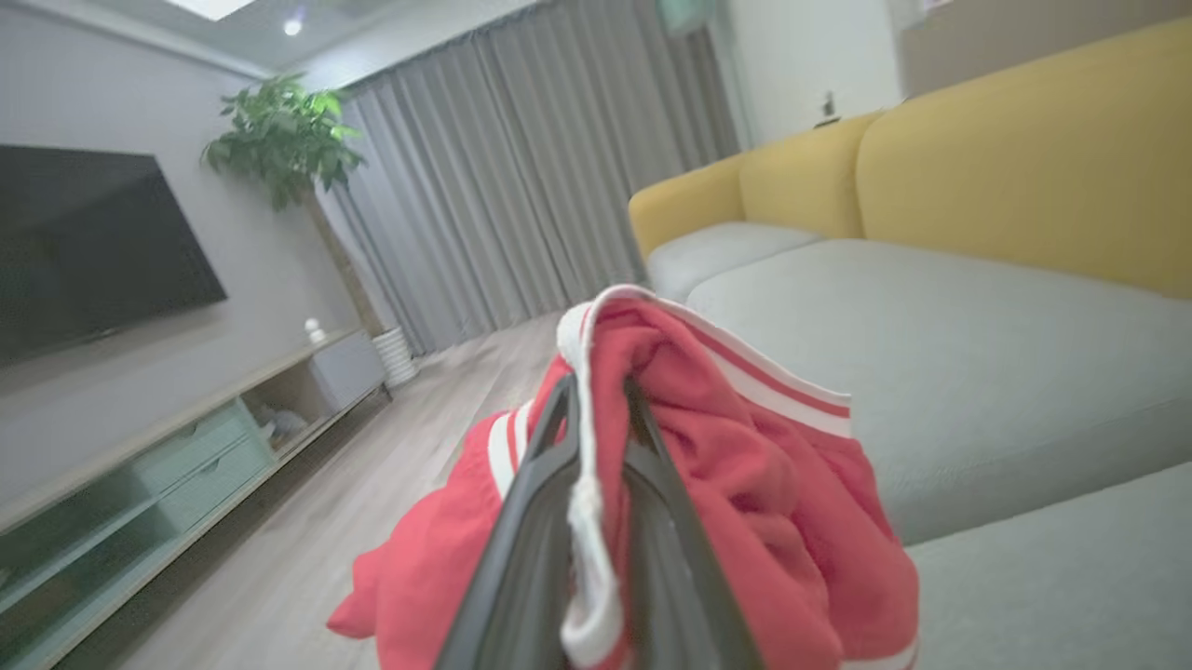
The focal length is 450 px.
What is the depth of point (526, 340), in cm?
317.6
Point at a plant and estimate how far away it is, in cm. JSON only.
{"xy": [279, 131], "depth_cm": 250.4}
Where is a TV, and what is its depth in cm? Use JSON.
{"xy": [93, 242], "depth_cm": 169.1}
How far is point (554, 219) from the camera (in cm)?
360.5
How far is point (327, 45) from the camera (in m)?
3.047
